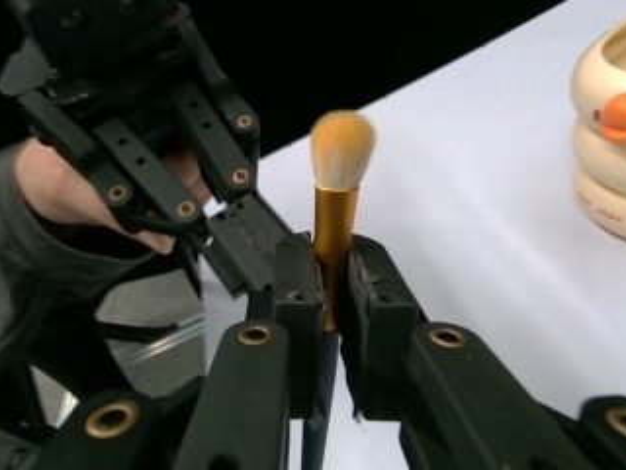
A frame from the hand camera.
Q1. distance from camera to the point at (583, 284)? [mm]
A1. about 246 mm

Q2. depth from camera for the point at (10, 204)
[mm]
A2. about 210 mm

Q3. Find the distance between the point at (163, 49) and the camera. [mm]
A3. about 157 mm

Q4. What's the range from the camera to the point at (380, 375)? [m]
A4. about 0.077 m

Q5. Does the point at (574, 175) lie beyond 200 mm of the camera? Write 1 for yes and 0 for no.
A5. 1

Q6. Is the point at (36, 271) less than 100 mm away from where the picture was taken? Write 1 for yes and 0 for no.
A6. 0

